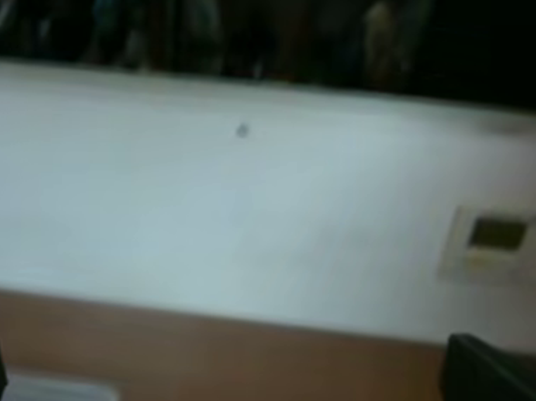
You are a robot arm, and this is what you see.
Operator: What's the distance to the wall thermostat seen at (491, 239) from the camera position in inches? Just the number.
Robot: 27.5
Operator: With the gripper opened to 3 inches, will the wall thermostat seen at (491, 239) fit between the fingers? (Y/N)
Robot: N
